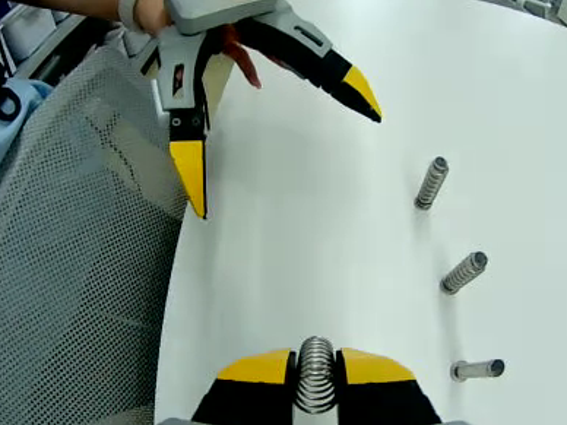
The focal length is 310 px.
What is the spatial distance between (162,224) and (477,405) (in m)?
0.340

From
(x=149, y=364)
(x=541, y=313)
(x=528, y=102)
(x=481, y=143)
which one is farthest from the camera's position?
(x=528, y=102)

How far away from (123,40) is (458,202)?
199.2cm

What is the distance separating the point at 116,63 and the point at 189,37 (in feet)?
0.387

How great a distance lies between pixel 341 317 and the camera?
22.1 centimetres

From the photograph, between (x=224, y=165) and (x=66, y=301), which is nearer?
(x=66, y=301)

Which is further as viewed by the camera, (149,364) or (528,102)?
(528,102)

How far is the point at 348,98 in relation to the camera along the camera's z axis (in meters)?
0.231

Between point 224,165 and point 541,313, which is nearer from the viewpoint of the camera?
point 541,313

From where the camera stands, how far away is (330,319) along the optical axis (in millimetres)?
222

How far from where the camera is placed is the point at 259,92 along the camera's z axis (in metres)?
0.361

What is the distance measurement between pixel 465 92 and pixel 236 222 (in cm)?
32.5

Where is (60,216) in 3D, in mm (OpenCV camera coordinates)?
(-197, 5, 217)

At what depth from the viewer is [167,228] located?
316mm

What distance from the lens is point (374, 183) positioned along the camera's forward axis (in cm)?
27.5

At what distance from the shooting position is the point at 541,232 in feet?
0.726

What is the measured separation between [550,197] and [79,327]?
0.475 m

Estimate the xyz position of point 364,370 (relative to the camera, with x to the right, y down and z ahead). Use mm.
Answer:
(25, 52, 88)

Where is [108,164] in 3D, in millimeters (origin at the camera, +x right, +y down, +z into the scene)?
(-174, -46, 265)

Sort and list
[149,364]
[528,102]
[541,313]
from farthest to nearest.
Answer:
1. [528,102]
2. [149,364]
3. [541,313]

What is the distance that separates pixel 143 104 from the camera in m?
0.279

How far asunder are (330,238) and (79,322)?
0.764ft

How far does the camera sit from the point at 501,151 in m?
0.274
